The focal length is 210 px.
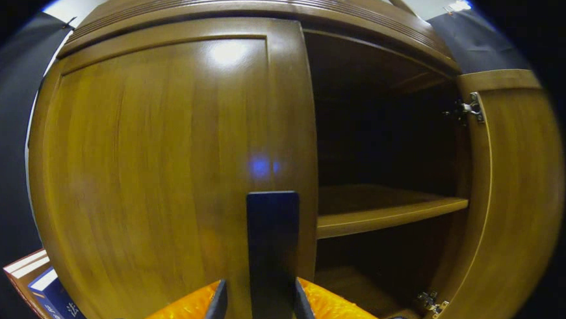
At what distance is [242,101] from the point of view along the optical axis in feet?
0.455

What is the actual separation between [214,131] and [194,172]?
3.4 centimetres

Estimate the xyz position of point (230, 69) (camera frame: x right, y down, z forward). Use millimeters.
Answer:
(-37, -77, 138)

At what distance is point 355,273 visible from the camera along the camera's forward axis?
46.0 cm

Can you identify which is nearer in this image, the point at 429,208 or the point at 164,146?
the point at 164,146

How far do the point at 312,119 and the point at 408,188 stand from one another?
30.6 cm

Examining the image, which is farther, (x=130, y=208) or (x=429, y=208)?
(x=429, y=208)

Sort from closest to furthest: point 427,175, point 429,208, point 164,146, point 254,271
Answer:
point 254,271 → point 164,146 → point 429,208 → point 427,175

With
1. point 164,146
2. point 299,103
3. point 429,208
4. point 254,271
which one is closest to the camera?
point 254,271

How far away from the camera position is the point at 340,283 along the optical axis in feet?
1.383

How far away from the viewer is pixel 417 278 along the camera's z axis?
26.9 cm

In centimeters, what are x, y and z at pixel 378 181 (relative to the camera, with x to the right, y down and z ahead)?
(22.7, 5.1, 45.4)

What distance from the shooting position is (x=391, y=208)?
19.6 cm

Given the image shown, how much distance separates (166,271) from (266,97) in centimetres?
16.5

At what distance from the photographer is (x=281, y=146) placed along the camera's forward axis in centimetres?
14.1

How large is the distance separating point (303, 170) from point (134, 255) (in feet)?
0.491

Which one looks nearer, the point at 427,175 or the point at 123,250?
the point at 123,250

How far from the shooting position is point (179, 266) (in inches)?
4.72

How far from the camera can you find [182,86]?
130 millimetres

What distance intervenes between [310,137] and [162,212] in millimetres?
119

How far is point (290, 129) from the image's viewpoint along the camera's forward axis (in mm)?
143

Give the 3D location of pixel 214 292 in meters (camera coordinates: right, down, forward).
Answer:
(-0.043, 0.094, 0.101)

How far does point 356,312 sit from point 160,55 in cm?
23.3
